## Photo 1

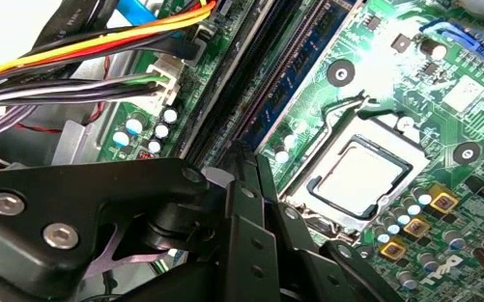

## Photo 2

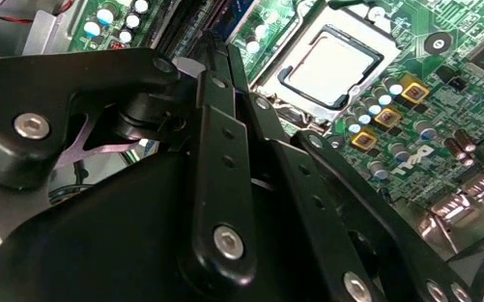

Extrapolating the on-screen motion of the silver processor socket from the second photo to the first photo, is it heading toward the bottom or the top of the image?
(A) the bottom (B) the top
(A) the bottom
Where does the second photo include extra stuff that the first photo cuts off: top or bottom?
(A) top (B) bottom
(B) bottom
